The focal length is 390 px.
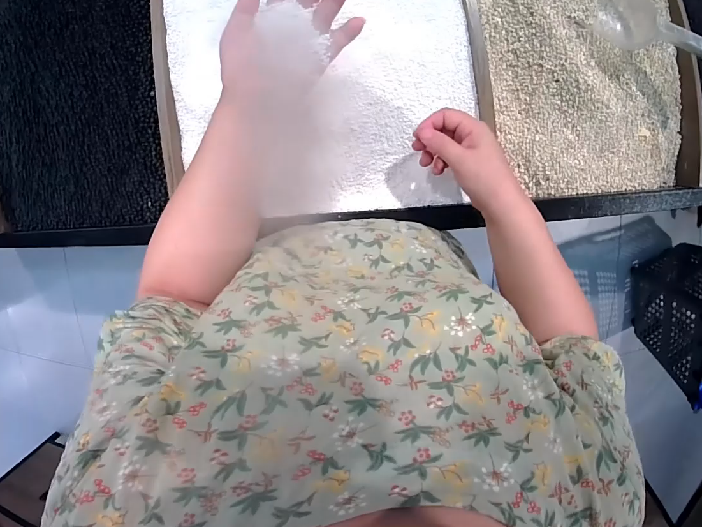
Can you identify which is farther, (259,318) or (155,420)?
(259,318)

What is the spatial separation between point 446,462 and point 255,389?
114 millimetres

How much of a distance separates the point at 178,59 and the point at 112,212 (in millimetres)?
250

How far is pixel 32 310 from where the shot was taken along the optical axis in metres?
1.705

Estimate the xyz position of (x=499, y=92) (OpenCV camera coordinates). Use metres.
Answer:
(0.210, -0.218, 0.468)

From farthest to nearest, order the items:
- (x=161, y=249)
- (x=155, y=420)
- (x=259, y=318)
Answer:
1. (x=161, y=249)
2. (x=259, y=318)
3. (x=155, y=420)

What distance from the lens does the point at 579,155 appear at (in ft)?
1.578

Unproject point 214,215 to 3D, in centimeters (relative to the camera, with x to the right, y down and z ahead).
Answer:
(-12.0, -4.1, 33.2)

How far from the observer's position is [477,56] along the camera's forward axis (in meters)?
0.406

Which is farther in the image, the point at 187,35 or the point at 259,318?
the point at 187,35

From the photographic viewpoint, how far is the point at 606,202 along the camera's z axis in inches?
19.03

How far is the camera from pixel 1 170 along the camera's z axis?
48.5cm

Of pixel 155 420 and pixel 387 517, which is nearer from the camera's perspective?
pixel 387 517

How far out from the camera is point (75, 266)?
1.528 metres

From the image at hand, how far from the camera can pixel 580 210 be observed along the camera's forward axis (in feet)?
1.604

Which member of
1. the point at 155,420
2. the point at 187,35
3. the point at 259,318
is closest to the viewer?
the point at 155,420

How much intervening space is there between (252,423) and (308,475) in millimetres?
43

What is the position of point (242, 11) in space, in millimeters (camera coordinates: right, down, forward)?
(-81, -206, 265)

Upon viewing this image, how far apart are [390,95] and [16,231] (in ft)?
2.231

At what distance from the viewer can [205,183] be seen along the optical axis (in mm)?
325

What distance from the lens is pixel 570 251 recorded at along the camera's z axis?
140.9cm

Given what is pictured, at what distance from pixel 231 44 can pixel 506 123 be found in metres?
0.367

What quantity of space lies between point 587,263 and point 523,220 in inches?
53.74
